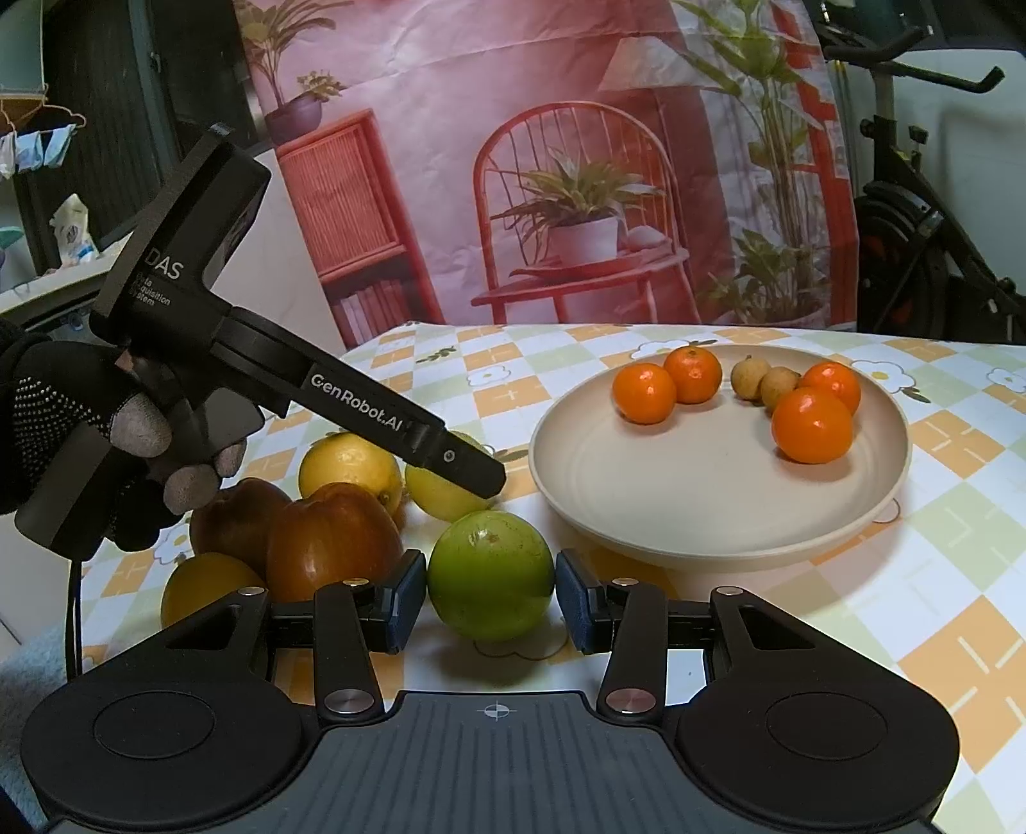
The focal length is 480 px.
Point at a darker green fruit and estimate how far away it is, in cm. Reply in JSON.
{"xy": [491, 575], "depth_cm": 12.6}
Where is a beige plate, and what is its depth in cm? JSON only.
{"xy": [674, 501], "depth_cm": 20.9}
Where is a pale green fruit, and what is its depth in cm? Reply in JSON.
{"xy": [443, 498], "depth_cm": 24.1}
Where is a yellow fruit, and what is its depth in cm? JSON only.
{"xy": [206, 587], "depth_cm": 17.0}
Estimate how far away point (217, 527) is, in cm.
21.3
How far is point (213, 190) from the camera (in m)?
0.131
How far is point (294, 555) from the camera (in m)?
0.177
